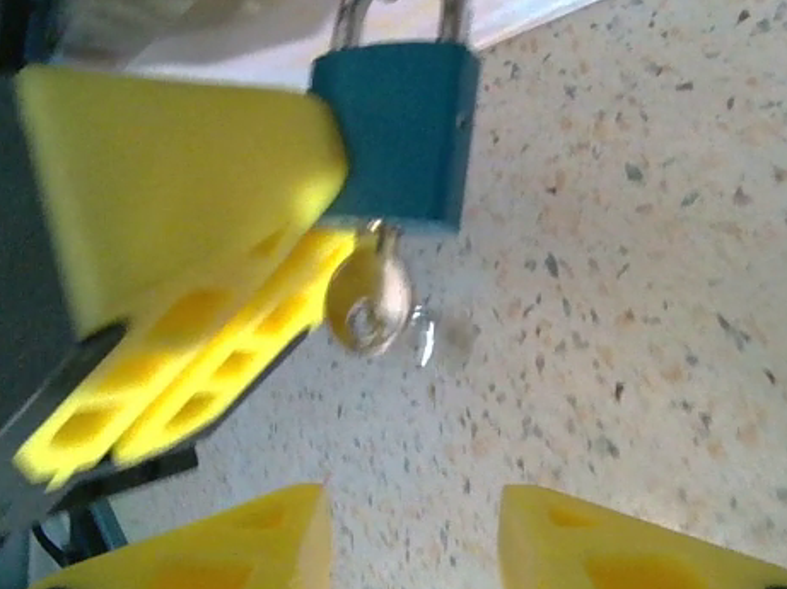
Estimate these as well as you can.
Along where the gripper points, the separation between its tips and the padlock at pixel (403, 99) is 1.7 cm.
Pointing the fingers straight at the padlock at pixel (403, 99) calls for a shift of 0.1 cm to the left and 5.4 cm up.
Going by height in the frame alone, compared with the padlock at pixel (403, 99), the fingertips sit lower.
